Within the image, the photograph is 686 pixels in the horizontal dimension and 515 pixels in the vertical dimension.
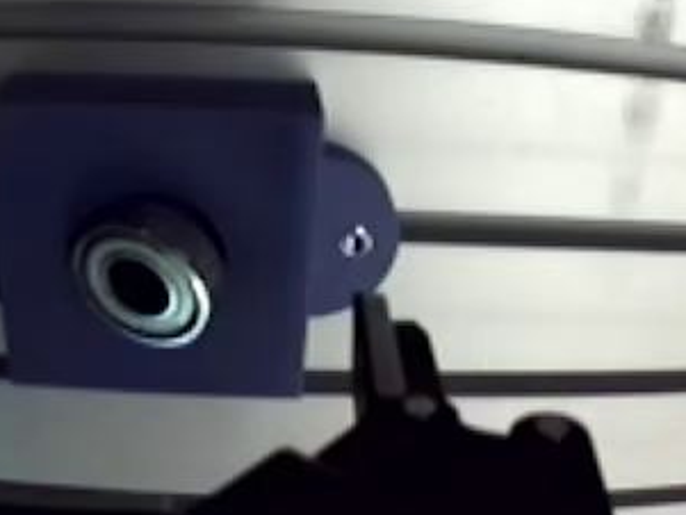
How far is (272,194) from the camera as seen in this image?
7.56 inches

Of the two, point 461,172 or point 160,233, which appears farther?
point 461,172

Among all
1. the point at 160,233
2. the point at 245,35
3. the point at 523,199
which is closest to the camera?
the point at 160,233

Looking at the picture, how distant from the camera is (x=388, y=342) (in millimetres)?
147

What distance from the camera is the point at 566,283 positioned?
0.24m

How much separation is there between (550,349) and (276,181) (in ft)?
0.34

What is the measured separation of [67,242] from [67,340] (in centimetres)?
2.7

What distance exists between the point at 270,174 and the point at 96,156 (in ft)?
0.13

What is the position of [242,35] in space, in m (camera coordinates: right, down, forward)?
(-0.024, -0.053, 0.203)

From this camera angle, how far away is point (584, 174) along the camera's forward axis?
223 mm

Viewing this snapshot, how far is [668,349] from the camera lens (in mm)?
254

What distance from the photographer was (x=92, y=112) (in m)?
0.18

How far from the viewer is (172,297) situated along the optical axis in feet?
0.62

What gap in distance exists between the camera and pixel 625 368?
0.26 meters

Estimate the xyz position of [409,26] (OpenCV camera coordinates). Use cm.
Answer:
(1.6, -5.6, 20.7)

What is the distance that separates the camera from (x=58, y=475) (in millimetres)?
256

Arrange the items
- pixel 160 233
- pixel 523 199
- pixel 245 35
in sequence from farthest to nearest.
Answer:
pixel 523 199 → pixel 245 35 → pixel 160 233

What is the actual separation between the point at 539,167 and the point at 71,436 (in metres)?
0.15

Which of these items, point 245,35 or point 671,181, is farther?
point 671,181

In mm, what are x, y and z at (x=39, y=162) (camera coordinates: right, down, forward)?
(-67, -21, 184)

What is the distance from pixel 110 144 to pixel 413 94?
74 millimetres

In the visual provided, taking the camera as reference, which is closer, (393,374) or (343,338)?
(393,374)
